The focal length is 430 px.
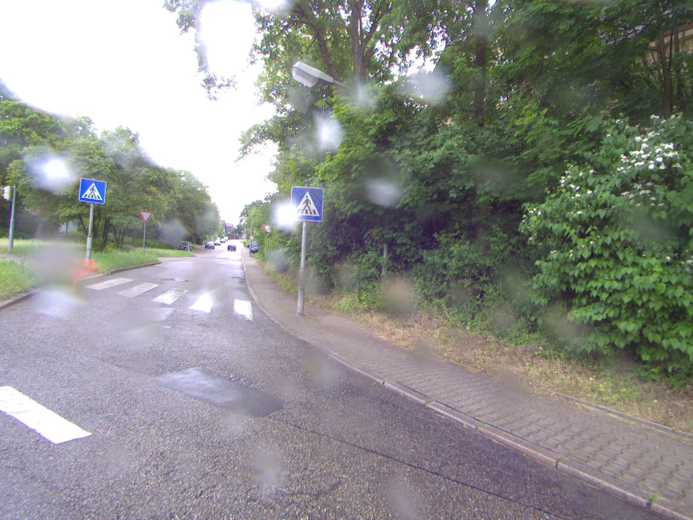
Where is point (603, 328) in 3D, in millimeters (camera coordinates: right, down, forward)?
(4153, 1064, 6820)

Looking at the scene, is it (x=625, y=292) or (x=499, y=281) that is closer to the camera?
(x=625, y=292)

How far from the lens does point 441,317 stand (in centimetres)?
922

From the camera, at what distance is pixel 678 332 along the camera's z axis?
5230 millimetres

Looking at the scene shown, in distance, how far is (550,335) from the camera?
7143 mm

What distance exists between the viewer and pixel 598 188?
19.1ft

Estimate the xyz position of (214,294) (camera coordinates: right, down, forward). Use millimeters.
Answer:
(-4356, 1100, 14161)

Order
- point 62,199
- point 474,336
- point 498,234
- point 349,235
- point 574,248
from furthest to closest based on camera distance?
1. point 62,199
2. point 349,235
3. point 498,234
4. point 474,336
5. point 574,248

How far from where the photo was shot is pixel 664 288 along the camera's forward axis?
499cm

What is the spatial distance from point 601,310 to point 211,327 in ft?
22.0

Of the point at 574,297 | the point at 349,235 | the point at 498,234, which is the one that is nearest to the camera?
the point at 574,297

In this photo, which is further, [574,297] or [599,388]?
[574,297]

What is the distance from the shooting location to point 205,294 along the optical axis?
1374 cm

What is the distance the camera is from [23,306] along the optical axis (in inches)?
320

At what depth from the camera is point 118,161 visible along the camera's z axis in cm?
1923

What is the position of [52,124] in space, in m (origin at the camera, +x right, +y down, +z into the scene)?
(-25.67, -11.34, 37.94)

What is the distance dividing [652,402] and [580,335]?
162 cm

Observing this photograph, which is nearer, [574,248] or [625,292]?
[625,292]

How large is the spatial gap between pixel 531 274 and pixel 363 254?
5166 millimetres

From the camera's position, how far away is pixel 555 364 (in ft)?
21.9

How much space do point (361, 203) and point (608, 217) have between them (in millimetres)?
5594

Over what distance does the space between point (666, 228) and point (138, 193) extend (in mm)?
20019

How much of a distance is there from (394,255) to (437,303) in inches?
103
